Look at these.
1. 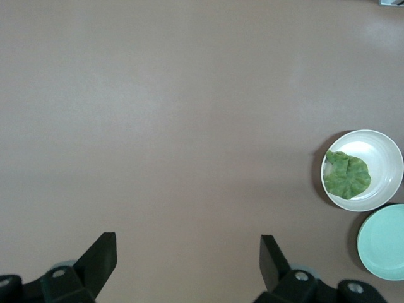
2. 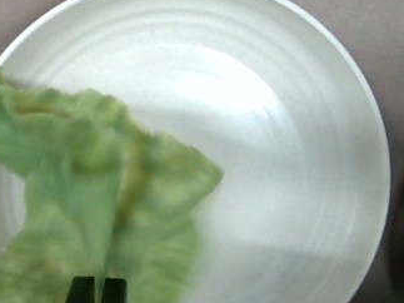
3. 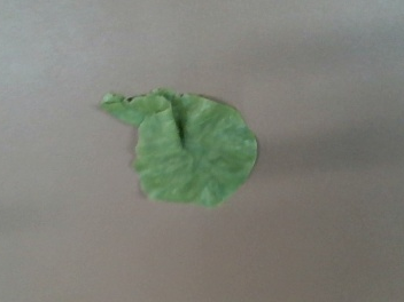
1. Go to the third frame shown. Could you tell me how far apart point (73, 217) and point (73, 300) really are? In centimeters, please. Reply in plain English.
About 9.2 cm apart.
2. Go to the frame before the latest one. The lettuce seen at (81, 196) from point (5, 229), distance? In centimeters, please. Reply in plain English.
5.7 cm
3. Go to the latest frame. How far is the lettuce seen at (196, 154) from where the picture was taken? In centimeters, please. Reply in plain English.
It's roughly 41.6 cm from the lens.
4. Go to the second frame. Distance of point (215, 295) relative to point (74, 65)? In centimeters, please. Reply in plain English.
13.4 cm or so.
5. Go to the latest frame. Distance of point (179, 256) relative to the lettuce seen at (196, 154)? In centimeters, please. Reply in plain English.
roughly 10.9 cm
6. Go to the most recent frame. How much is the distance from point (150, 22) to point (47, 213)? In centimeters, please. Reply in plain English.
Somewhere around 20.5 cm.
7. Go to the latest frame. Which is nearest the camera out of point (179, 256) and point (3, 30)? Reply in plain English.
Closer: point (3, 30)
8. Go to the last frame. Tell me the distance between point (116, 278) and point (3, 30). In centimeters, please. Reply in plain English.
It's about 25.7 cm.
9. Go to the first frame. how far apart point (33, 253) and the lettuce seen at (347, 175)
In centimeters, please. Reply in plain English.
Just about 81.3 cm.
